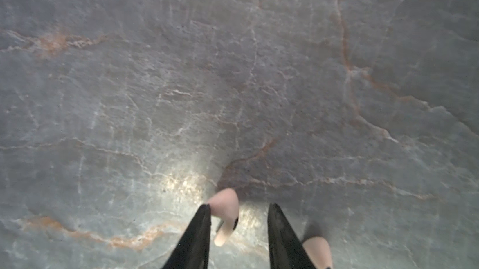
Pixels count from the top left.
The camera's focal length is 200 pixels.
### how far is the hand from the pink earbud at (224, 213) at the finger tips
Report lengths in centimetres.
Approx. 0.8 centimetres.

